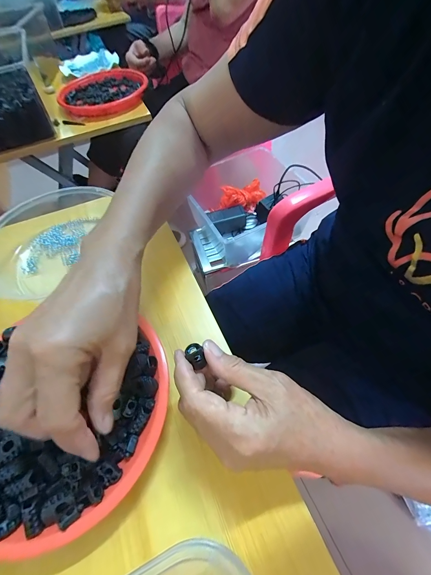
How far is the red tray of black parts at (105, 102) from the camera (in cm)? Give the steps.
Opposite edges: (58, 104), (148, 81)
Real span ≈ 25.5 cm
Apparent span = √((148 - 58)² + (104 - 81)²) = 93 px
Focal length ≈ 260 px
Depth = focal length × real span / apparent span = 260 × 25.5 / 93 = 71.3 cm
